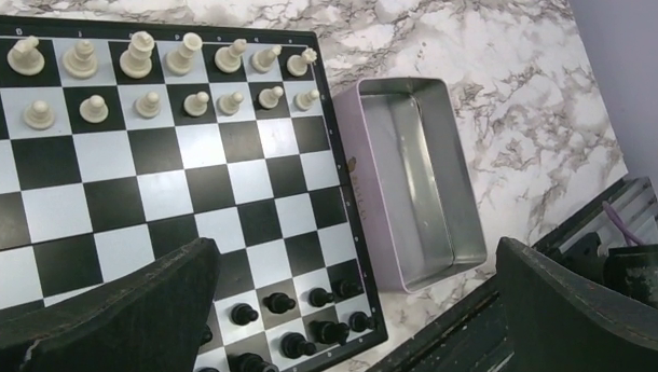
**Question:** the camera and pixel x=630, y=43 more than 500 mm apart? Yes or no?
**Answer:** yes

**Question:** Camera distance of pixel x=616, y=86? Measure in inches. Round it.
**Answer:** Depth: 29 in.

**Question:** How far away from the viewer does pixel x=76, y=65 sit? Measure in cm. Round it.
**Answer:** Depth: 31 cm.

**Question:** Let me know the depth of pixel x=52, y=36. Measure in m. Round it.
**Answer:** Estimated at 0.32 m.

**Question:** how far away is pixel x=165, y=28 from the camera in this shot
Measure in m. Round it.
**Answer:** 0.36 m from the camera.

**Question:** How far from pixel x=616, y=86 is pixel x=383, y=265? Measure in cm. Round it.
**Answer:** 59 cm

